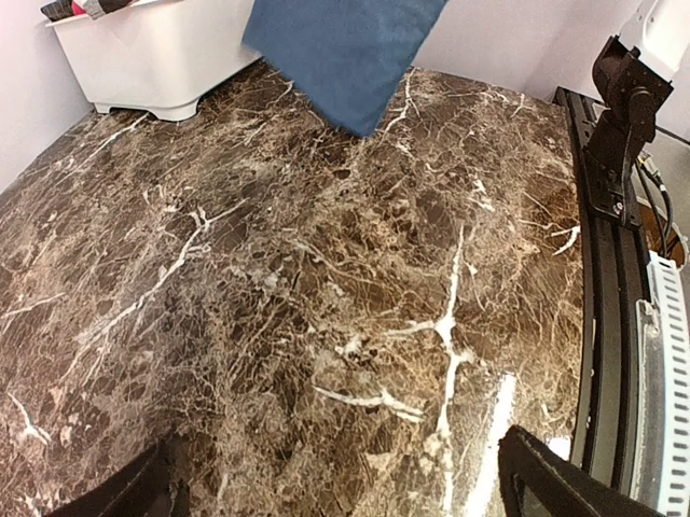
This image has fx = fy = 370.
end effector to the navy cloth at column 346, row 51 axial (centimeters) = 33.2
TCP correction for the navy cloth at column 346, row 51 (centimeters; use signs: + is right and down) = (0.7, -14.5)
